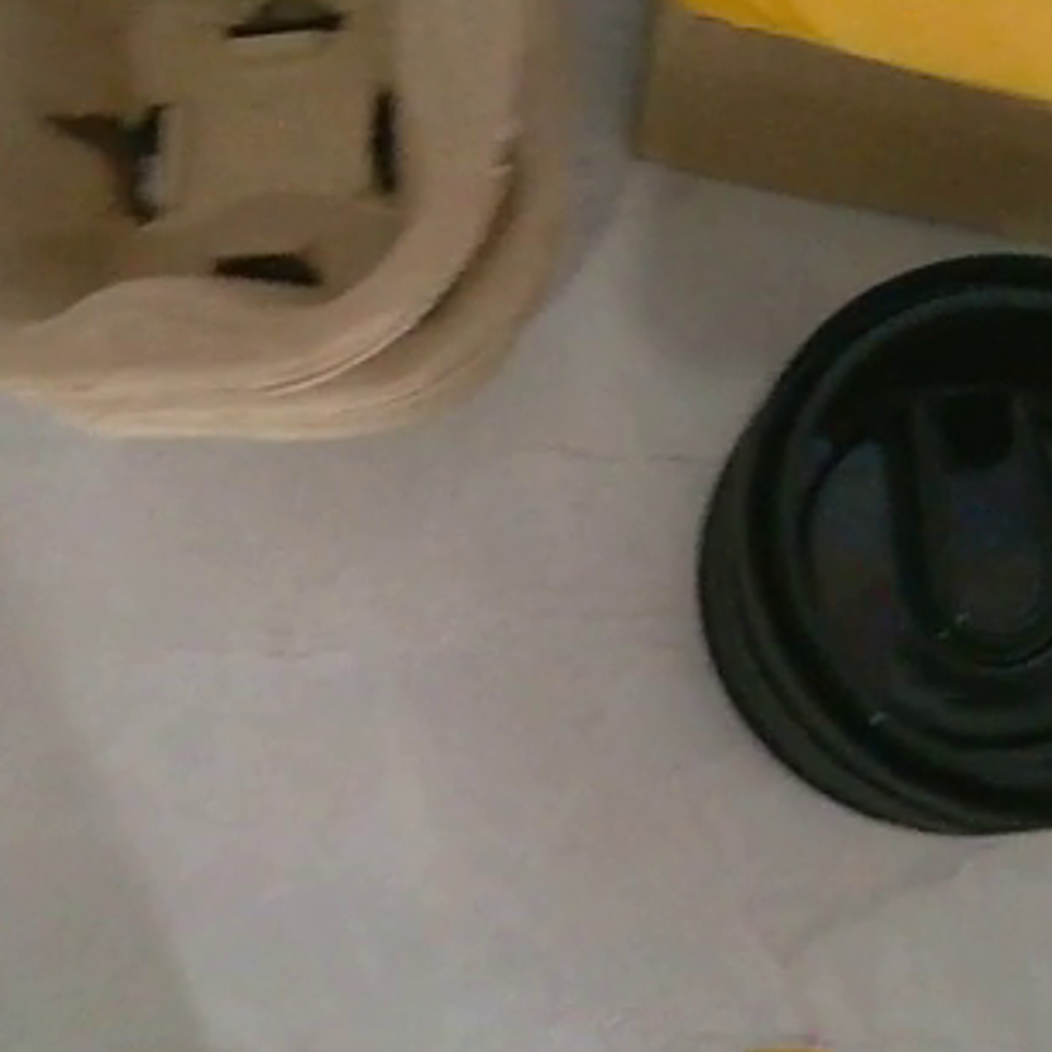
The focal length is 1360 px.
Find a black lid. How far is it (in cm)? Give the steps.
Location: (1019, 562)
Edges: (1014, 259), (1014, 830)
Span in the image = 830 − 259 = 571 px
Real span ≈ 9.1 cm
Depth = focal length × real span ÷ span in the image = 1360 × 9.1 ÷ 571 = 21.7 cm
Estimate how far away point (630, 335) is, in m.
0.267
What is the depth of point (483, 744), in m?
0.266
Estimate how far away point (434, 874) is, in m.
0.266
